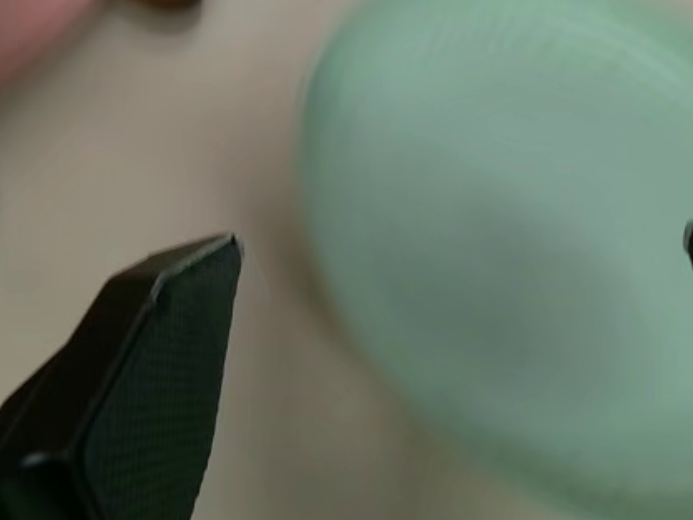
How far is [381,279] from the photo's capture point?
17.9cm

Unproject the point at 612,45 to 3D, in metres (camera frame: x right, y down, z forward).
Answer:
(0.101, -0.082, 0.238)

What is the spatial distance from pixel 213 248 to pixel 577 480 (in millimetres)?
115

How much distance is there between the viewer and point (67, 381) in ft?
0.213

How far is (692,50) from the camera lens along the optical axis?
244 mm

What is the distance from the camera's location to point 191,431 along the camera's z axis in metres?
0.082

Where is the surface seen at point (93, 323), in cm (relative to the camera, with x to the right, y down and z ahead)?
(-2.6, 0.6, 7.1)

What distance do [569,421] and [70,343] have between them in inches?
5.40

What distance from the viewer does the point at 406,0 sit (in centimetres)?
22.4

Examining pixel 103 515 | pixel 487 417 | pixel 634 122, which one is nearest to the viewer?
pixel 103 515

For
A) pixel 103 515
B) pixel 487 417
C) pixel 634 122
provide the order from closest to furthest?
pixel 103 515, pixel 487 417, pixel 634 122

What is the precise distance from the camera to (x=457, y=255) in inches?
7.46

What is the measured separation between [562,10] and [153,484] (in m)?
0.226

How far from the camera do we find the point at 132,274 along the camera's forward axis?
7.8 centimetres

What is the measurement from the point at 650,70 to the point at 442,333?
14.3cm

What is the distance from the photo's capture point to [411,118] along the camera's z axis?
206 mm

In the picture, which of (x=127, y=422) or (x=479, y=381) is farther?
(x=479, y=381)

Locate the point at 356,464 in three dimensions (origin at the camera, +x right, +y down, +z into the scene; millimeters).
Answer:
(3, 46, 152)

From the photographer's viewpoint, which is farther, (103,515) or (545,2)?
(545,2)

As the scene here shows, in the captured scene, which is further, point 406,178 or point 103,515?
point 406,178

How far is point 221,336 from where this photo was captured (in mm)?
94
